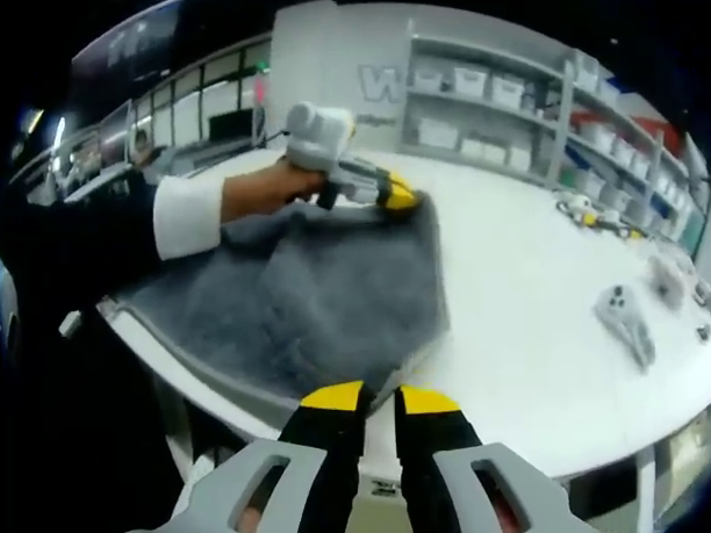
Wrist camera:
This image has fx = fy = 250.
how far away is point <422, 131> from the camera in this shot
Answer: 2.06 meters.
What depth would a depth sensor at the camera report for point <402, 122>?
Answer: 2.36 meters.
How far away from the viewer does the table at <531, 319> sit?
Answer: 0.20 meters.
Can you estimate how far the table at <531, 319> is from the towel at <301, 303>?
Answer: 0.23 meters.
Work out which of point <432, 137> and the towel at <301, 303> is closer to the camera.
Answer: The towel at <301, 303>.
